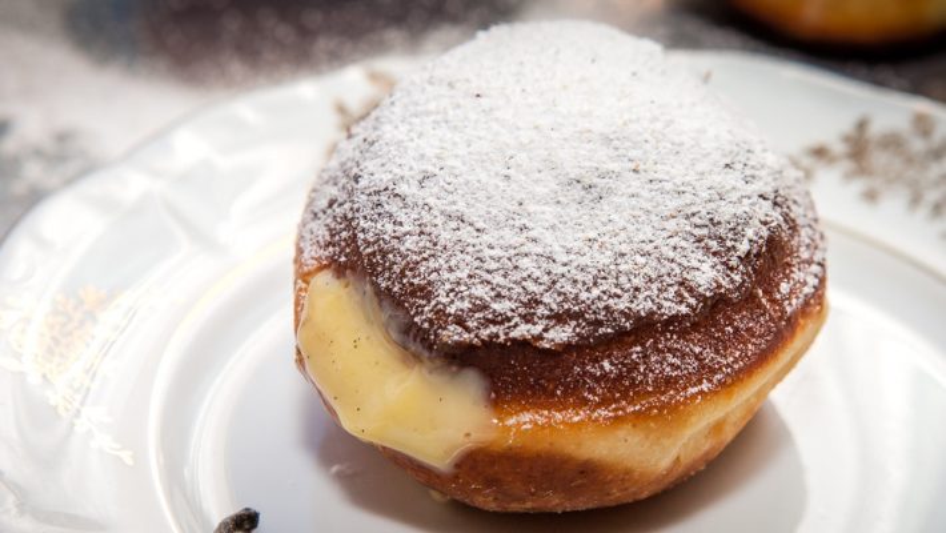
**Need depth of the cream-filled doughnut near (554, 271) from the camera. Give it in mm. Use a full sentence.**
From where the picture was taken, the cream-filled doughnut near (554, 271) is about 238 mm away.

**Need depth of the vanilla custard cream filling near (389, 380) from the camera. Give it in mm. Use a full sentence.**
From where the picture was taken, the vanilla custard cream filling near (389, 380) is about 242 mm away.

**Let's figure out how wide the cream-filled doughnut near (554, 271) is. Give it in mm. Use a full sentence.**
The breadth of the cream-filled doughnut near (554, 271) is about 85 mm.

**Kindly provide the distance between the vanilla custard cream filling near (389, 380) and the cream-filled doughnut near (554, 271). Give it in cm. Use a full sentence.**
The distance from the vanilla custard cream filling near (389, 380) to the cream-filled doughnut near (554, 271) is 3.2 cm.

